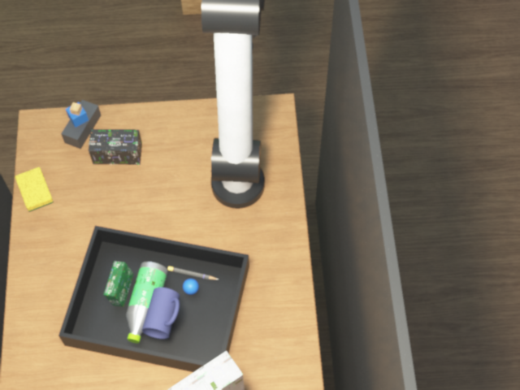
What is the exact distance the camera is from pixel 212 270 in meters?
2.312

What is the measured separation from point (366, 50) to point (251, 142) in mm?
1413

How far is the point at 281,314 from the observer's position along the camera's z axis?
2258 millimetres

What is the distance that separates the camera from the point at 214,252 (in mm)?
2262

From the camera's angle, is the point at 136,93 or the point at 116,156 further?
the point at 136,93

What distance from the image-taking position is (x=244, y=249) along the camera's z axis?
7.686 ft

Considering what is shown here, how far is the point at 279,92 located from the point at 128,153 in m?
1.131

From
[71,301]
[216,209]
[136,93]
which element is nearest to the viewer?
[71,301]

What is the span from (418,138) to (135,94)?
1073 mm

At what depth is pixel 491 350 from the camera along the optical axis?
293.9 centimetres

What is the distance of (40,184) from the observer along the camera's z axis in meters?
2.411

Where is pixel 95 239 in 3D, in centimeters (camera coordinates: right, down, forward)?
(-41.7, 11.2, 228.8)

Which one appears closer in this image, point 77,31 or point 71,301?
point 71,301

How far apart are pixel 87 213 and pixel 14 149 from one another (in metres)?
1.043

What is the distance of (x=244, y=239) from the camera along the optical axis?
2357 millimetres

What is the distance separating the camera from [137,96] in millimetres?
3424

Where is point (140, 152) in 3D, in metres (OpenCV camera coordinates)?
(-0.326, -0.117, 2.473)
